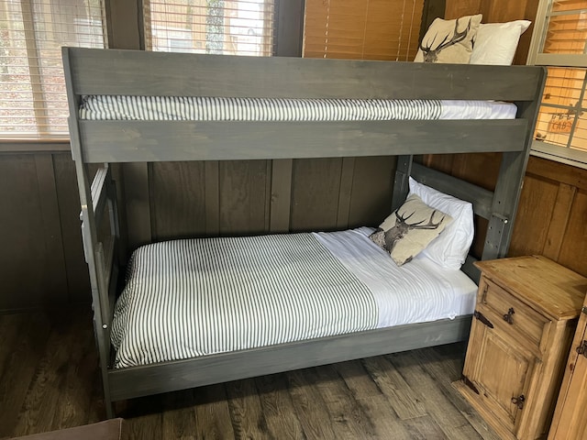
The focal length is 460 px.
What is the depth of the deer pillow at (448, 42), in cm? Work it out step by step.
Endpoints: (413, 61), (481, 14)
True size: about 41.4 cm
Size in pixels = sqrt((481 - 413)^2 + (61 - 14)^2) = 83 px
Depth = focal length * true size / size in pixels = 460 * 41.4 / 83 = 229.4 cm
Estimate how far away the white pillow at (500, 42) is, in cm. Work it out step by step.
Endpoints: (469, 63), (530, 21)
True size: about 34.1 cm
Size in pixels = sqrt((530 - 469)^2 + (63 - 21)^2) = 74 px
Depth = focal length * true size / size in pixels = 460 * 34.1 / 74 = 212.0 cm
